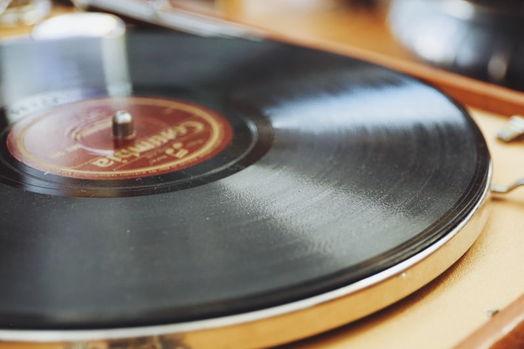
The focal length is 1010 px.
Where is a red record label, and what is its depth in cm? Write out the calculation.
Pixel: (111, 156)
Opposite edges: (8, 144), (231, 132)
Span in pixels = sqrt((231 - 8)^2 + (144 - 132)^2) = 223 px
Real span: about 7.8 cm
Depth = focal length * real span / span in pixels = 1010 * 7.8 / 223 = 35.3 cm
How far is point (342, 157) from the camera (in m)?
0.34
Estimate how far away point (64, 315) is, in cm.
25.9
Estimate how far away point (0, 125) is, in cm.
35.4
